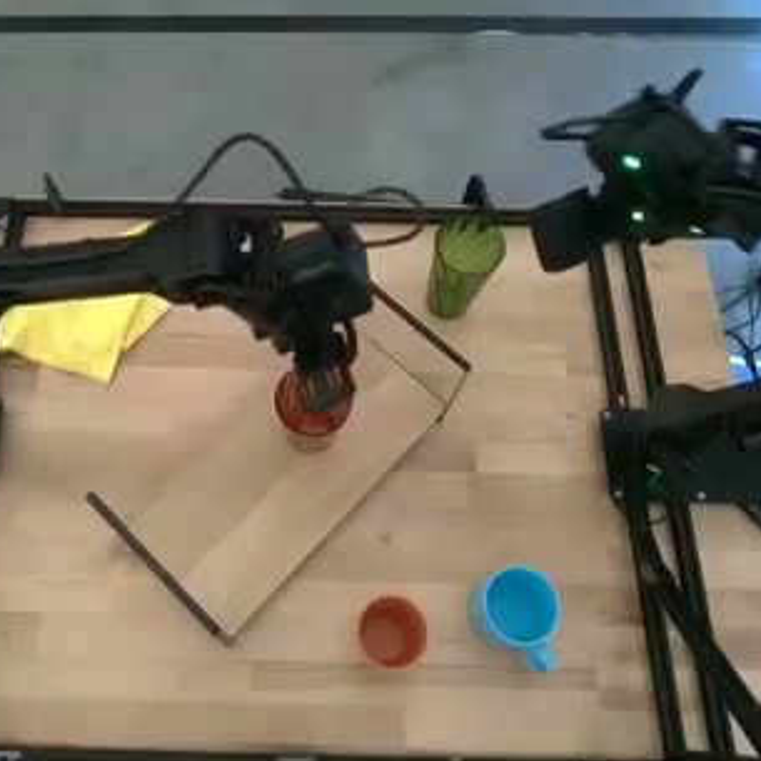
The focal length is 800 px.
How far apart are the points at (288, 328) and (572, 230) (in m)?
0.269
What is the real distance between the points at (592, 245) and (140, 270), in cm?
40.0
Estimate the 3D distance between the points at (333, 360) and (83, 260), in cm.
24.6
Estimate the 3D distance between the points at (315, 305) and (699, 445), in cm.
49.2
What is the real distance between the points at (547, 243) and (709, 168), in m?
0.150
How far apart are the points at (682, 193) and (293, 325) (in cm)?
34.4
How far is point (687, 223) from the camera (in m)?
0.633
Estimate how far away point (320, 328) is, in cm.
75.6
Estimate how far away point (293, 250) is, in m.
0.660
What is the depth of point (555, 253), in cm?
70.8
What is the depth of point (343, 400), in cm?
75.0
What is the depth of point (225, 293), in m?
0.650
